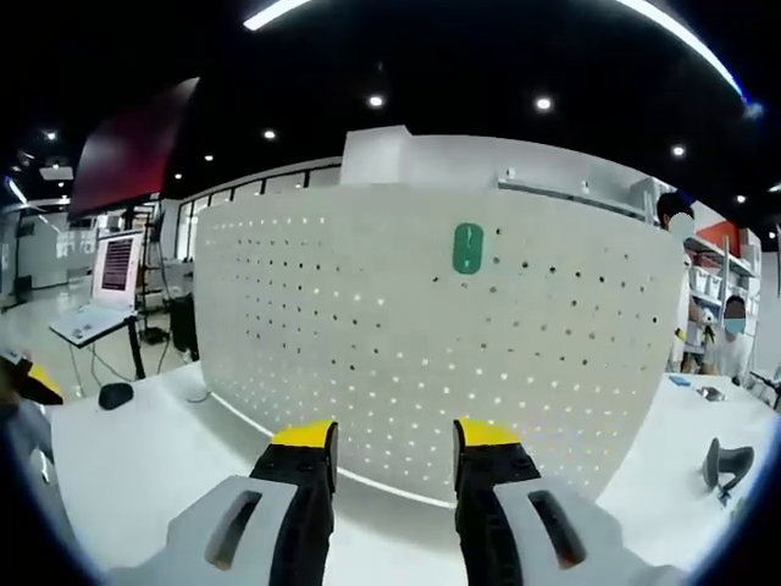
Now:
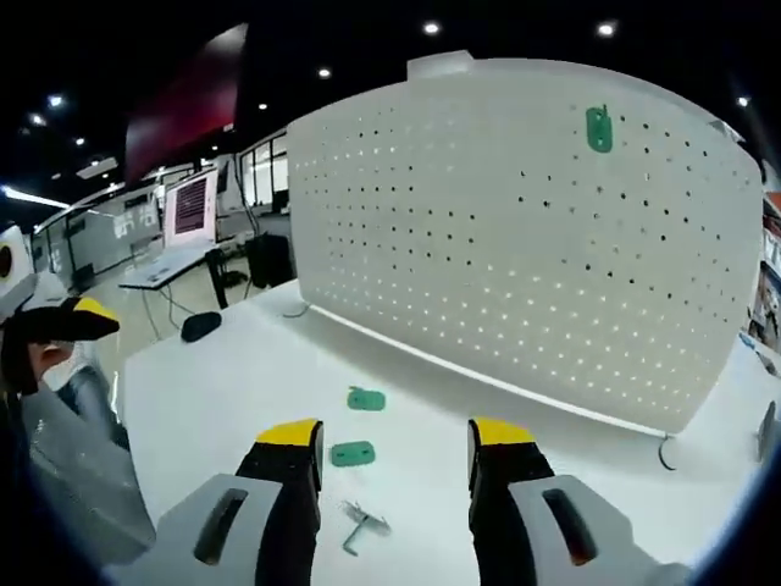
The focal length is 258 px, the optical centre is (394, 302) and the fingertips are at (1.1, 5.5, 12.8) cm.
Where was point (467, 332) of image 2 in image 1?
[357, 432]
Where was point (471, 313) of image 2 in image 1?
[359, 414]
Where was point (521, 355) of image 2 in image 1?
[413, 454]
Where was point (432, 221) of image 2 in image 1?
[324, 323]
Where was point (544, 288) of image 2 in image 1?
[434, 379]
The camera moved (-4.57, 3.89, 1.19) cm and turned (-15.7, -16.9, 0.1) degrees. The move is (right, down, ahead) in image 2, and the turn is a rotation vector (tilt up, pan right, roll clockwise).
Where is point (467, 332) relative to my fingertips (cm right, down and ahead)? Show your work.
In image 1: (357, 432)
Lens distortion: too large to triangulate
Depth by eye ≈ 30.9 cm
Right of the camera ≈ 9.1 cm
Down from the camera ≈ 3.8 cm
Offset = (right, down, depth) − fingertips = (9.1, 3.8, 30.9) − (1.1, 5.5, 12.8) = (8.0, -1.7, 18.1) cm
Between the fingers? no
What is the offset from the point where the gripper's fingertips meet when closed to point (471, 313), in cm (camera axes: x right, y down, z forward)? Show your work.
In image 1: (359, 414)
Lens distortion: too large to triangulate
Depth by eye ≈ 29.6 cm
Right of the camera ≈ 9.1 cm
Down from the camera ≈ 1.3 cm
Offset = (right, down, depth) − fingertips = (9.1, 1.3, 29.6) − (1.1, 5.5, 12.8) = (8.0, -4.2, 16.8) cm
Between the fingers? no
